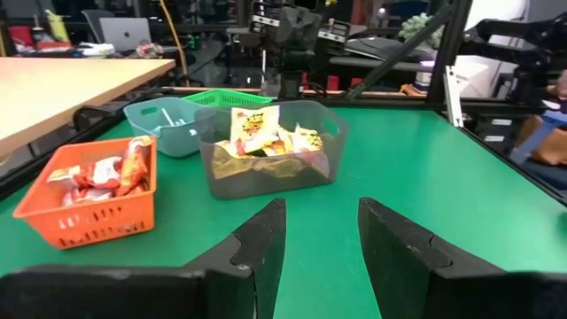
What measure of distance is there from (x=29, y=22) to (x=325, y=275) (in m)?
2.864

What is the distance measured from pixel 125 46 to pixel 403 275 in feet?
8.194

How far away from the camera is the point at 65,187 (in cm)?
30.3

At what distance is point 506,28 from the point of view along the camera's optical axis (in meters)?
0.731

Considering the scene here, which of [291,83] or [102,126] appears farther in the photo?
[291,83]

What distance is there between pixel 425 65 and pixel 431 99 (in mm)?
265

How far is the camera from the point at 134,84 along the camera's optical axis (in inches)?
33.92

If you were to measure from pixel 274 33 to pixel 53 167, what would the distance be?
39.5 cm

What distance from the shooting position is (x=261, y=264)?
6.5 cm

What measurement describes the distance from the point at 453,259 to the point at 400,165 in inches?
16.86

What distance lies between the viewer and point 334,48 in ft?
1.762

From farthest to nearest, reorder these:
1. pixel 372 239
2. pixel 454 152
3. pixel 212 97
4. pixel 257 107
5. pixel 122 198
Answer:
1. pixel 212 97
2. pixel 454 152
3. pixel 257 107
4. pixel 122 198
5. pixel 372 239

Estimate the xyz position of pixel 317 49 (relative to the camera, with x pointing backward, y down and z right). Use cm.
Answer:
(-54.3, -21.5, 6.0)

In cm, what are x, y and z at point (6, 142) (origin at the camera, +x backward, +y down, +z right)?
(-46.7, -3.3, -46.0)

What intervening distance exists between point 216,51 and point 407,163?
10.798 ft

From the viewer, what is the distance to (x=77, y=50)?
184.3 cm

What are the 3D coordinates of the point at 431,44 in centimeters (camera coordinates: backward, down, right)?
(-92.7, -38.3, 47.5)

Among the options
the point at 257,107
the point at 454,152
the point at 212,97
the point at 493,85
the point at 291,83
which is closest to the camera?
the point at 257,107

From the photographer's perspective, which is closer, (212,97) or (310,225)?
(310,225)

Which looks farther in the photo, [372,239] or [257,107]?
[257,107]

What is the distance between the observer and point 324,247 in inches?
11.78

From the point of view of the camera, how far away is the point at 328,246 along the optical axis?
301 mm

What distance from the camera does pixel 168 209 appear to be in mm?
347
